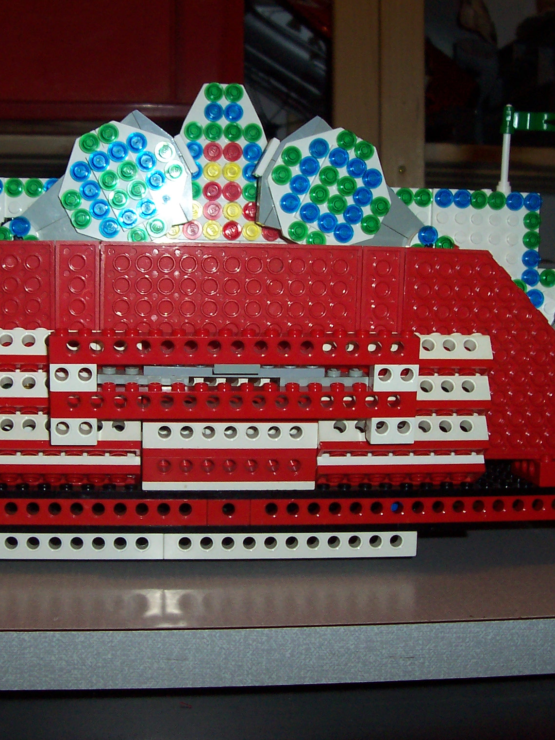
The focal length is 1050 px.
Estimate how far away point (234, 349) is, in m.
0.361
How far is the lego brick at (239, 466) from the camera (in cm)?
38.8
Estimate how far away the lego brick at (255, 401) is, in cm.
37.0
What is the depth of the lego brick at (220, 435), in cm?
38.7
